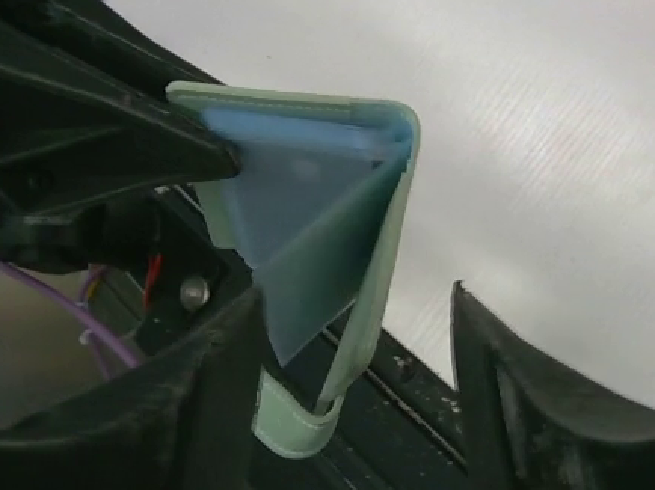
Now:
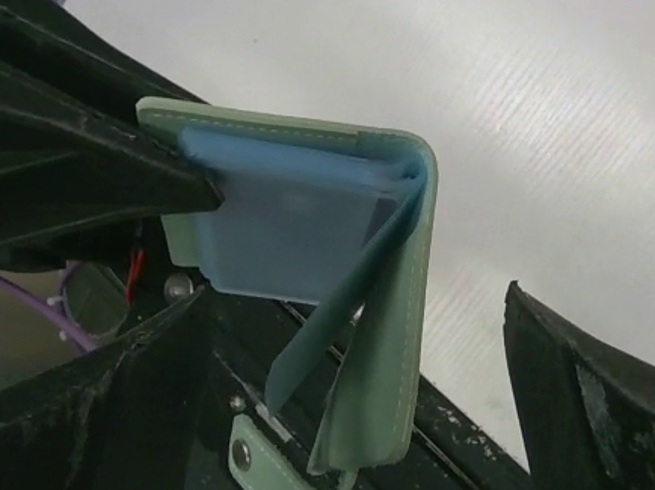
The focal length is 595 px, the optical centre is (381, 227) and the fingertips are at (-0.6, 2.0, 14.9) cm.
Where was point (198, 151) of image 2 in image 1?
[218, 126]
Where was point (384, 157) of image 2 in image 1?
[375, 124]
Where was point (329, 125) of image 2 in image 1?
[326, 98]
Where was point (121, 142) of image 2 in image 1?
[157, 117]
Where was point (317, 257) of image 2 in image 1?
[319, 219]
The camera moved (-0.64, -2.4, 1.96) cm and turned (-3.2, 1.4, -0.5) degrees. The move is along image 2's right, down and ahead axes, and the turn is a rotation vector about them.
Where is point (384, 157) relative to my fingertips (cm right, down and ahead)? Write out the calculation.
Same point in image 1: (375, 124)
Lens distortion: small
Corrected for the turn = (375, 124) rotated by (3.2, -1.4, 0.5) degrees = (361, 89)
Shift in y = 89 - 157 = -68 px
Pixels from centre = 89 - 227 = -138 px
Depth = (focal length * move down - pixels from centre * move ahead) / shift = (595 * (-2.4) - (-138) * 1.96) / (-68) = (-1428 - (-270.48)) / (-68) = -1157.52 / (-68) = 17.0 cm
Right of the camera = (x - centre x) * depth / focal length = (384 - 381) * 17.0 / 595 = 0.1 cm
Down from the camera = (y - centre y) * depth / focal length = (157 - 227) * 17.0 / 595 = -2.0 cm
Offset = (right, down, depth) - fingertips = (0.1, -2.0, 17.0) - (-0.6, 2.0, 14.9) = (0.7, -4.0, 2.1) cm
Between the fingers? no
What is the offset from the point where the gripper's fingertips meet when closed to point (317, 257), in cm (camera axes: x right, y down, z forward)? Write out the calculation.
Same point in image 1: (319, 219)
Lens distortion: small
Corrected for the turn = (319, 219) rotated by (3.2, -1.4, 0.5) degrees = (304, 185)
Shift in y = 185 - 257 = -72 px
Pixels from centre = 185 - 227 = -42 px
Depth = (focal length * move down - pixels from centre * move ahead) / shift = (595 * (-2.4) - (-42) * 1.96) / (-72) = (-1428 - (-82.32)) / (-72) = -1345.68 / (-72) = 18.7 cm
Right of the camera = (x - centre x) * depth / focal length = (317 - 381) * 18.7 / 595 = -2.0 cm
Down from the camera = (y - centre y) * depth / focal length = (257 - 227) * 18.7 / 595 = 0.9 cm
Offset = (right, down, depth) - fingertips = (-2.0, 0.9, 18.7) - (-0.6, 2.0, 14.9) = (-1.4, -1.1, 3.8) cm
Between the fingers? no
